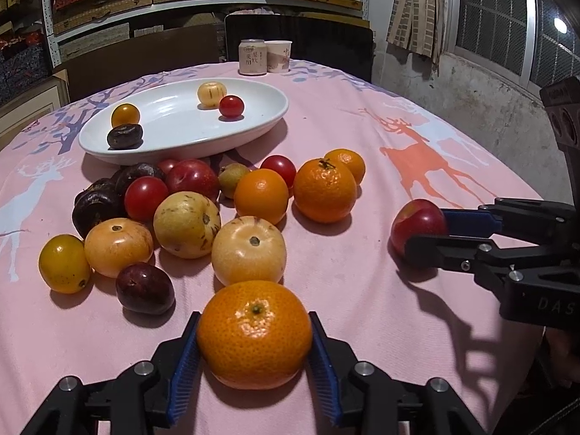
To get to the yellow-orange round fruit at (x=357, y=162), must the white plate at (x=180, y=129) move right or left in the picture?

right

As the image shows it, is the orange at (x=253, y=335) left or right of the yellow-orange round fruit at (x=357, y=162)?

left

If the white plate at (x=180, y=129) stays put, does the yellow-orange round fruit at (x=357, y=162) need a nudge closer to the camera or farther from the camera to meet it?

farther

